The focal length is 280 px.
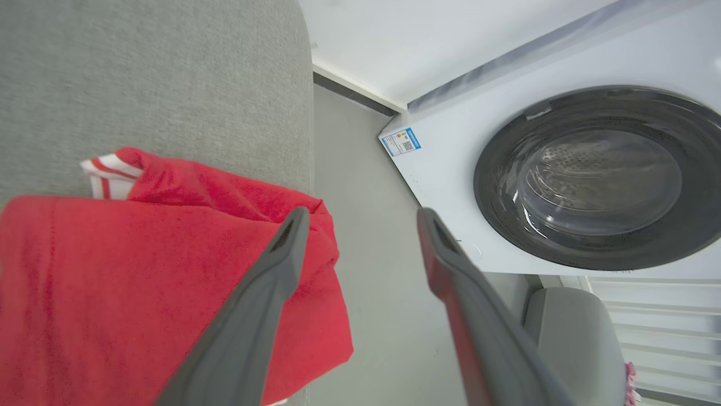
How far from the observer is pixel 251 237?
171mm

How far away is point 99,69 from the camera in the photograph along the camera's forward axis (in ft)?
0.506

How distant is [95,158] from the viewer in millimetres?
135

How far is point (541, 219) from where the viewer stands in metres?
0.766

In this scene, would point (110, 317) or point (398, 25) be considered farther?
point (398, 25)

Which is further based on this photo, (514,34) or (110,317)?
(514,34)

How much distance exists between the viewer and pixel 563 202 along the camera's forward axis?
69.3cm

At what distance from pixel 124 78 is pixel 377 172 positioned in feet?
2.374

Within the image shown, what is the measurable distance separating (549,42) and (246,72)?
0.663 m

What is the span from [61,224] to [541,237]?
37.52 inches

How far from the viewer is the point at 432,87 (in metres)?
0.775

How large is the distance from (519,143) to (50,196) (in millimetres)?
735

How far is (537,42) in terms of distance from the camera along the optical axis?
60.4 centimetres

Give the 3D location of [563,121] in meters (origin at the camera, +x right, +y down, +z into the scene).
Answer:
(0.413, -0.161, 0.549)

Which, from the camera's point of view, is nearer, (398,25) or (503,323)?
(503,323)

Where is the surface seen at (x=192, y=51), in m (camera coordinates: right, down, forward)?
(-0.121, -0.108, 0.196)

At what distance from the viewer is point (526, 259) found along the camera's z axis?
0.903 m

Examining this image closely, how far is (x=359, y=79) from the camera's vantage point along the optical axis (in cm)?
72.9

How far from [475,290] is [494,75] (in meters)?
0.710

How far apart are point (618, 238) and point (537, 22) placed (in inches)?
21.82

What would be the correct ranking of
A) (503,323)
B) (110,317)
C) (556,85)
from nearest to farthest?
(503,323)
(110,317)
(556,85)

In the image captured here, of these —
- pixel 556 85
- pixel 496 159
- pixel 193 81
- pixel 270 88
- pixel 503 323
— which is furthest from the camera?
pixel 496 159

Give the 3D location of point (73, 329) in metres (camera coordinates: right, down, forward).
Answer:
(-0.136, 0.061, 0.124)
